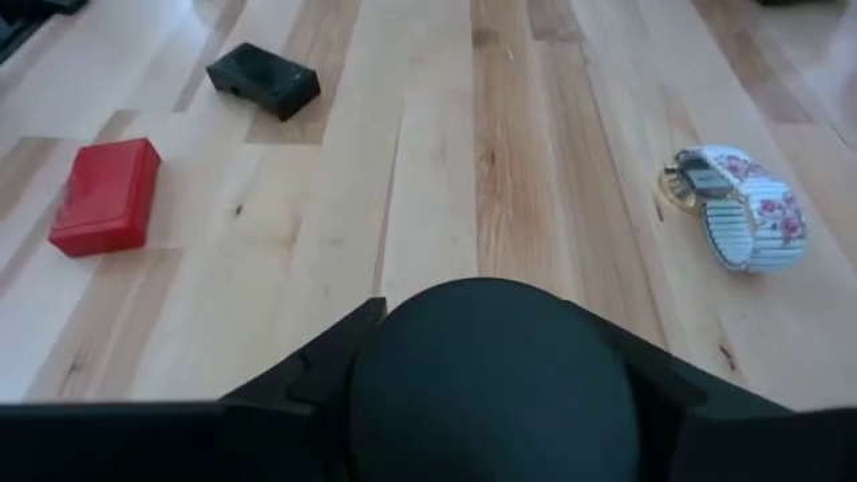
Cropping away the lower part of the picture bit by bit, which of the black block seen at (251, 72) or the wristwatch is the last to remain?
the black block
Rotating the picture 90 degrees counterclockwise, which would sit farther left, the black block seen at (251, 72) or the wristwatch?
the black block
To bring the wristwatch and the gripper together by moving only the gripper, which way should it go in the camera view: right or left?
right
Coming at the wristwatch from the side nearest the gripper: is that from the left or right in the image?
left
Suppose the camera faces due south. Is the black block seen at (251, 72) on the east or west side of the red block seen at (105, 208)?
west
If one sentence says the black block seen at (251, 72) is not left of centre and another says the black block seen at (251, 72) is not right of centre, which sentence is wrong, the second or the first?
the first
